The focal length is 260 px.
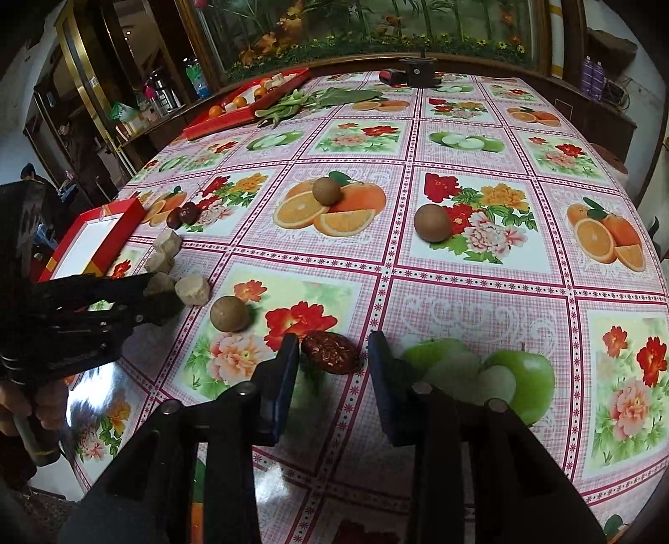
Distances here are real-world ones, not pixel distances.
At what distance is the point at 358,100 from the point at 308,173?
0.744ft

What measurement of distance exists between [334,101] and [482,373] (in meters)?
0.436

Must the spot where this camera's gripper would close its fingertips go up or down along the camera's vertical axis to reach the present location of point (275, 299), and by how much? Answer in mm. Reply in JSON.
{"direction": "up", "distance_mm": 22}

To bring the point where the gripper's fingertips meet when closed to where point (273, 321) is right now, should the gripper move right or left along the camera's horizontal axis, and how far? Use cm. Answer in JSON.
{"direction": "left", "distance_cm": 3.6}

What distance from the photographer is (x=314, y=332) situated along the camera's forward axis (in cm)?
12.6

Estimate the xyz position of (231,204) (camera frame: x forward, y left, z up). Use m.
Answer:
(0.233, 0.098, 0.070)

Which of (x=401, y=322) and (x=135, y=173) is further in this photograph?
(x=135, y=173)

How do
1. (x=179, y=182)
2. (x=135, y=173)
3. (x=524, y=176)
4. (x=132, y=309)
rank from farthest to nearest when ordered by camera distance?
(x=135, y=173) > (x=179, y=182) > (x=524, y=176) > (x=132, y=309)

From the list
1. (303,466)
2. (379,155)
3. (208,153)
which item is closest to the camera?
(303,466)

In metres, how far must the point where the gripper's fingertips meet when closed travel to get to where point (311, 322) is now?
0.021

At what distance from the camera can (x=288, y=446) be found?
0.103 m

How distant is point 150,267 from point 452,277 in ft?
0.778

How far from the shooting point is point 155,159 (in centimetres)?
43.8

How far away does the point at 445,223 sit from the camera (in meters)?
0.143

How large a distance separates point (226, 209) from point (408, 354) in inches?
8.13

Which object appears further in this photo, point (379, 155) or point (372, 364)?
point (379, 155)

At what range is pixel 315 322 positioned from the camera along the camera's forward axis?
14.2 centimetres

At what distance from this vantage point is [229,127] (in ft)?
1.331

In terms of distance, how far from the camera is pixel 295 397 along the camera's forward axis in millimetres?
119

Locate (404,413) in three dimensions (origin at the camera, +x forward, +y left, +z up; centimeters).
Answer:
(7.1, -2.3, -4.3)

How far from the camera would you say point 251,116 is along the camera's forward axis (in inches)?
14.71

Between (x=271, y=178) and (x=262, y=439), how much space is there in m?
0.235

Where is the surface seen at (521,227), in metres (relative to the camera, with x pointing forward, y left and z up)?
(0.145, -0.135, 0.035)

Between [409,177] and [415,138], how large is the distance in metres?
0.081

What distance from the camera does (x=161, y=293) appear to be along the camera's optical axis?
154mm

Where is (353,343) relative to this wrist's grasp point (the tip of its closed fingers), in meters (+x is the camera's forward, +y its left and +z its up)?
(0.001, -0.010, 0.002)

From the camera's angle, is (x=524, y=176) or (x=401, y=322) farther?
(x=524, y=176)
